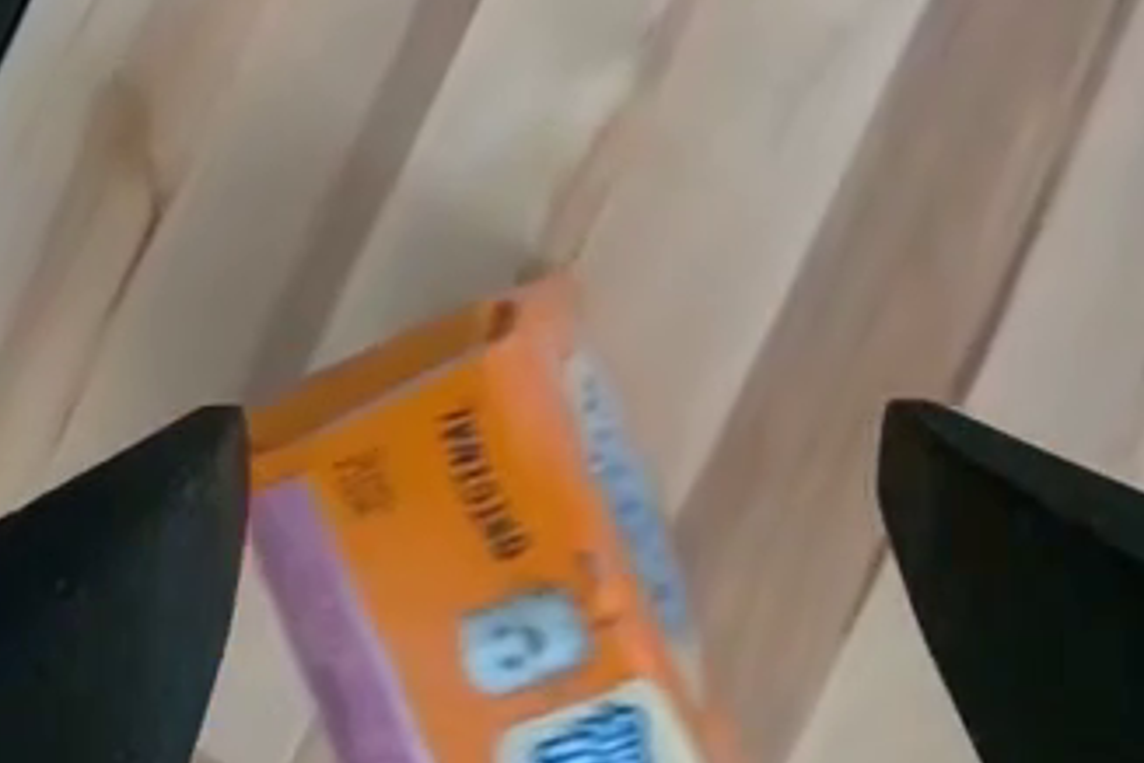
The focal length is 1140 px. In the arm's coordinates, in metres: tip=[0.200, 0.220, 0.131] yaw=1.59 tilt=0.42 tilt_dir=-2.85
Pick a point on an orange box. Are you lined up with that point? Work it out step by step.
Orange box: at (460, 530)
Going straight down, the gripper lands at: (594, 365)
Error right in the image ≈ -0.015 m
Error up in the image ≈ -0.014 m
Image right, in the arm's axes = (cos(yaw), sin(yaw)) = (cos(1.59), sin(1.59)) = (-0.019, 1.000)
Image up, in the arm's axes = (-sin(yaw), cos(yaw)) = (-1.000, -0.019)
Move = error right · image right + error up · image up = -0.015 · (-0.019, 1.000) + (-0.014) · (-1.000, -0.019) = (0.014, -0.015) m
Target = tip + move = (0.200, 0.220) + (0.014, -0.015) = (0.214, 0.205) m
Distance to move = √(0.014² + (-0.015)²) = 0.021 m
Lined up (within 0.02 m)? 0.021 ≥ 0.02, so no
